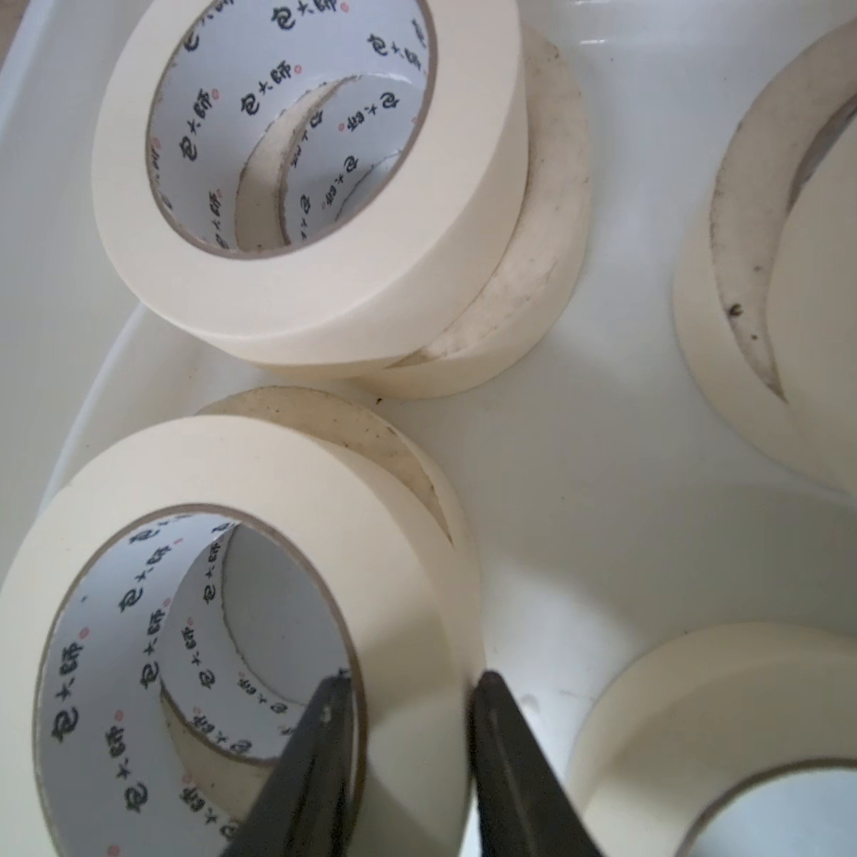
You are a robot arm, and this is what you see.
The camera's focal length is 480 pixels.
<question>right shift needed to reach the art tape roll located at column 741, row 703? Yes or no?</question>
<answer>yes</answer>
